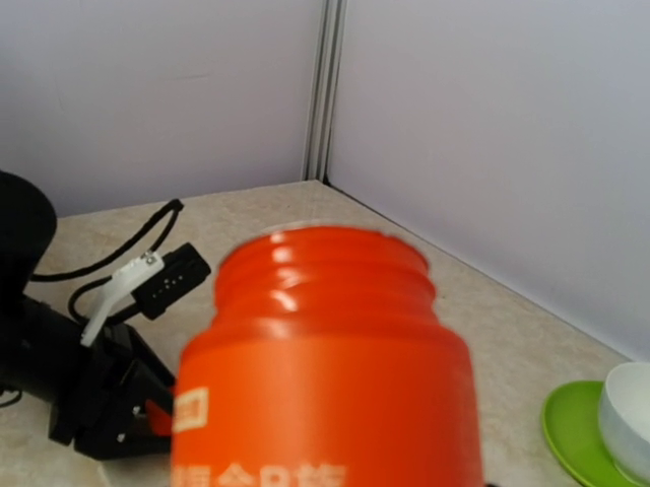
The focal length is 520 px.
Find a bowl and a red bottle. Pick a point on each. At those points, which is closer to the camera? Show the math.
Bowl: pixel (622, 393), depth ≈ 39.1 cm
Red bottle: pixel (326, 377), depth ≈ 6.4 cm
Compare the depths: 6.4 < 39.1
Closer to the camera: red bottle
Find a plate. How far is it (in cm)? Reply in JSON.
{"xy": [570, 416], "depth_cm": 42.1}
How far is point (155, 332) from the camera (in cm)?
48.0
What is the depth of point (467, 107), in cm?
68.3
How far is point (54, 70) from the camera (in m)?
0.63
